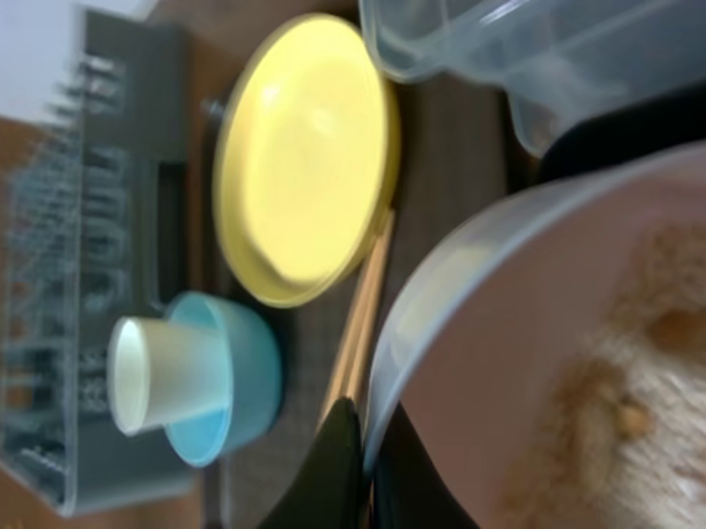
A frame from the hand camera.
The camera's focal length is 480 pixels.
### Please tell me whether the spot at (x=361, y=85) or the spot at (x=181, y=140) is farther from the camera.
the spot at (x=181, y=140)

### Under 60 mm from the camera, the spot at (x=565, y=475)? True or false?
false

### Which lies at the greater depth: the spot at (x=43, y=443) or the spot at (x=309, y=141)?
the spot at (x=43, y=443)

### I'm wondering how far the spot at (x=43, y=443) is from the spot at (x=361, y=85). A rough figure will do.
703 mm

### How much distance separates the camera from the spot at (x=327, y=346)? A rough figure will do.
307 mm

### Taking depth into account, what's the distance between the spot at (x=219, y=100) and the spot at (x=309, y=141)? A rough figure will do.
142 mm

